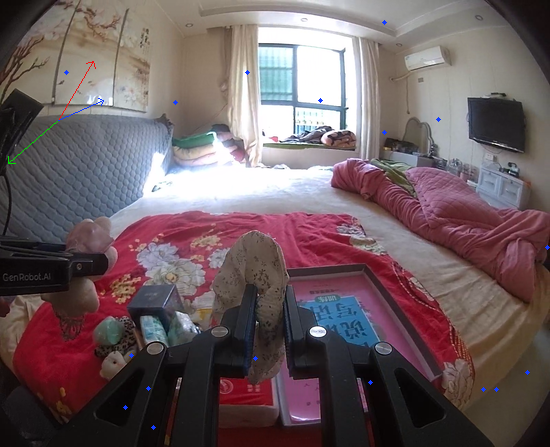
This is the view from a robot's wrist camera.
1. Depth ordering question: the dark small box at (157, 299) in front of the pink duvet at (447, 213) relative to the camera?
yep
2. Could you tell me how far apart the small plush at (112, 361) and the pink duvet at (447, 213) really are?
The distance is about 0.97 meters.
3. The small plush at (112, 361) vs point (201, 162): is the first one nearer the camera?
yep
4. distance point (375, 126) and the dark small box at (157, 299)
It comes to 3.29 meters.
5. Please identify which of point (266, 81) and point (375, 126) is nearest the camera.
That would be point (375, 126).
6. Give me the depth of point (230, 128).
2.52 meters from the camera.
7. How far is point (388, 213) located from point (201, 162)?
Close to 1.65 meters.
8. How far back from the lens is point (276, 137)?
Approximately 3.22 meters.
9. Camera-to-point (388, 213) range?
It's about 0.85 meters away.
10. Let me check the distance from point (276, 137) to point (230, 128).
0.95 meters
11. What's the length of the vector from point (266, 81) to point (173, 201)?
Close to 3.21 meters.
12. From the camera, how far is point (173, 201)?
1.00 meters or so.
